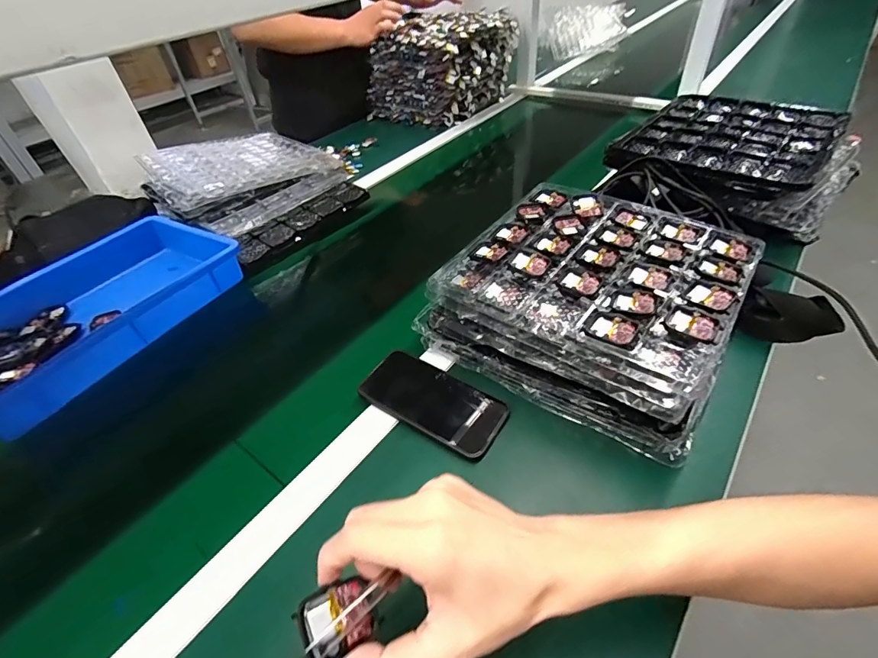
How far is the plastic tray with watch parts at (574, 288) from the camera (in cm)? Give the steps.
Opposite edges: (484, 231), (730, 334)
Actual size across the line of sight ≈ 30.1 cm
Size in the image = √((730 - 484)² + (334 - 231)²) = 267 px
Focal length ≈ 430 px
Depth = focal length · actual size / size in the image = 430 · 30.1 / 267 = 48.5 cm
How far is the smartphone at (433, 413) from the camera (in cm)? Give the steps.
Opposite edges: (374, 369), (496, 437)
Actual size across the line of sight ≈ 15.3 cm
Size in the image = √((496 - 374)² + (437 - 369)²) = 140 px
Depth = focal length · actual size / size in the image = 430 · 15.3 / 140 = 47.0 cm
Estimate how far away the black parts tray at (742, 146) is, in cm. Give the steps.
Opposite edges: (611, 142), (823, 167)
Actual size across the line of sight ≈ 34.3 cm
Size in the image = √((823 - 611)² + (167 - 142)²) = 213 px
Depth = focal length · actual size / size in the image = 430 · 34.3 / 213 = 69.2 cm
